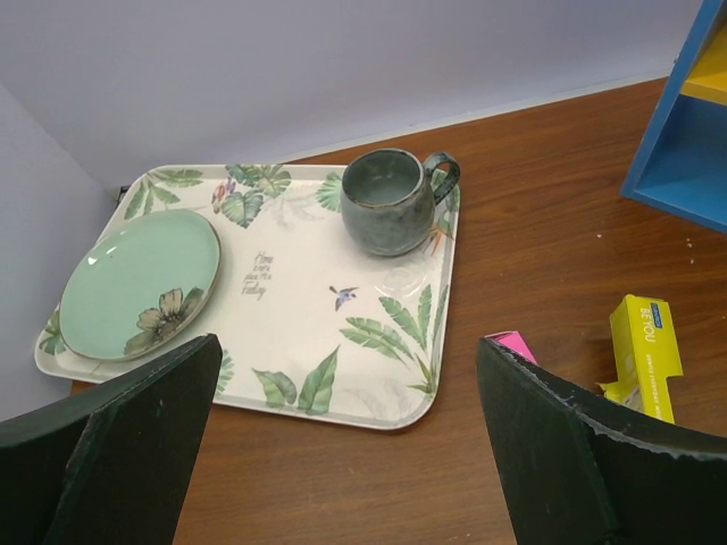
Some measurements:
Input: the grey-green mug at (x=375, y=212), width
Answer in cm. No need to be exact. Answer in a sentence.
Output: Width-wise, the grey-green mug at (x=375, y=212) comes in at 9cm.
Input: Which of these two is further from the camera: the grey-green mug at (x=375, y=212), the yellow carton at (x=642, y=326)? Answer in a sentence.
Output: In this photo, of the grey-green mug at (x=375, y=212) and the yellow carton at (x=642, y=326), the more distant one is the grey-green mug.
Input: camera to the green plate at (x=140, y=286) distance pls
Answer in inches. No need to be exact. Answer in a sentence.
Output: The green plate at (x=140, y=286) appears at a camera distance of 20in.
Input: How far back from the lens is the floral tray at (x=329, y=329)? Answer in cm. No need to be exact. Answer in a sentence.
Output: Looking through the camera, the floral tray at (x=329, y=329) is about 45cm away.
